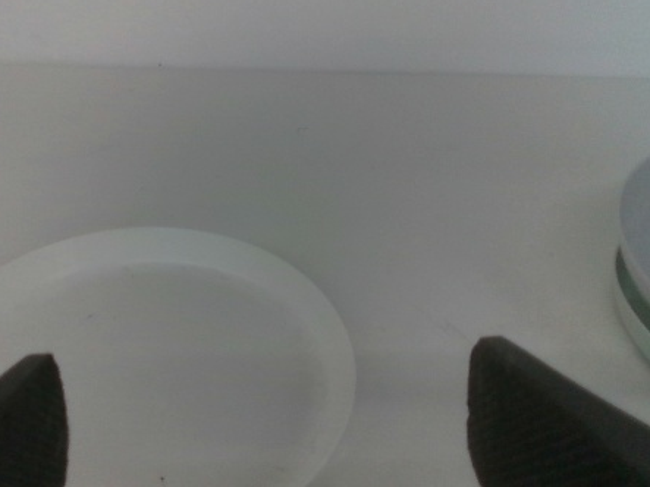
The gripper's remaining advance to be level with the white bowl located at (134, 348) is 186 millimeters.
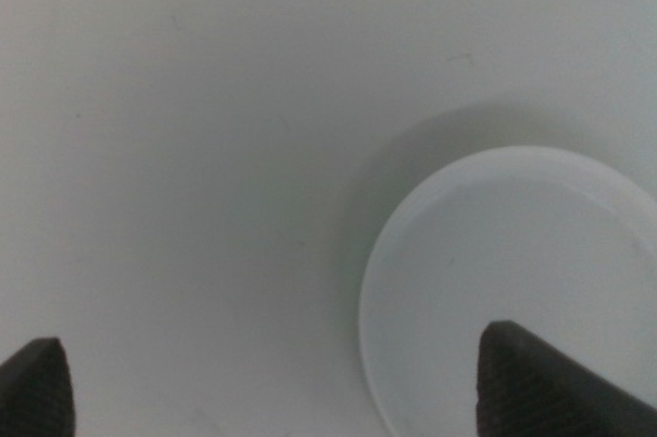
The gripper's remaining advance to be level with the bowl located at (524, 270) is 232 millimeters.
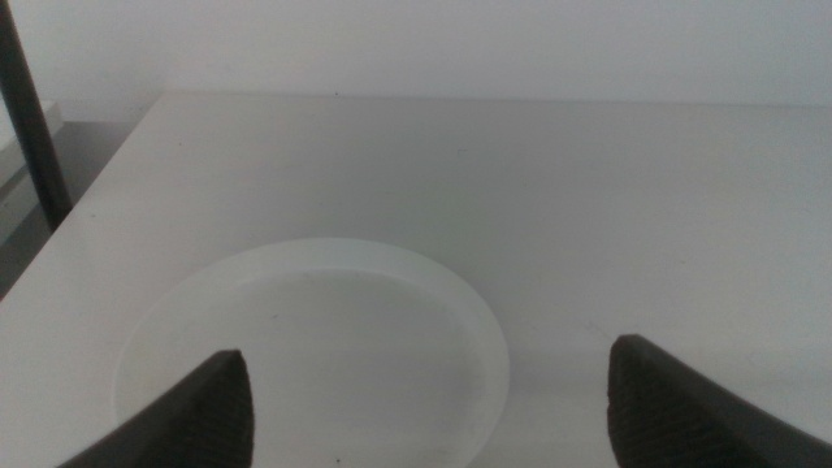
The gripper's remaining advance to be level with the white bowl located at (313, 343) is 184 millimeters.
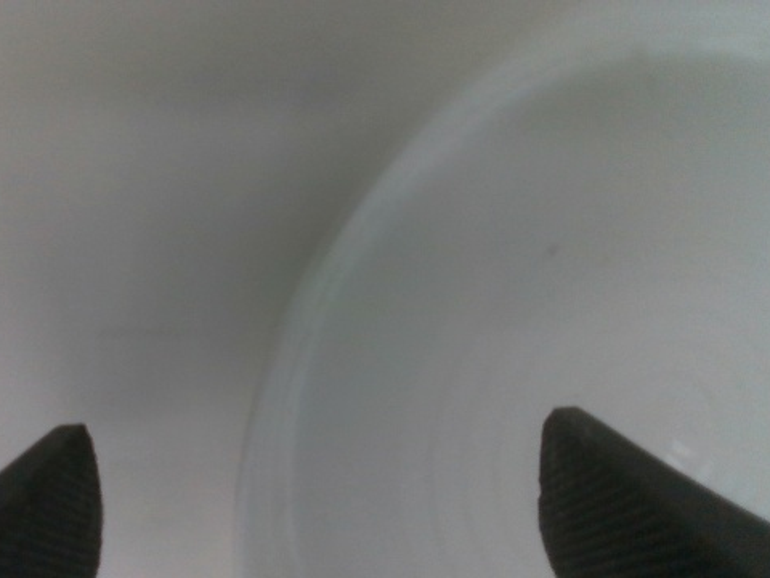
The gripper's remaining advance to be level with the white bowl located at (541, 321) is 38 millimeters.
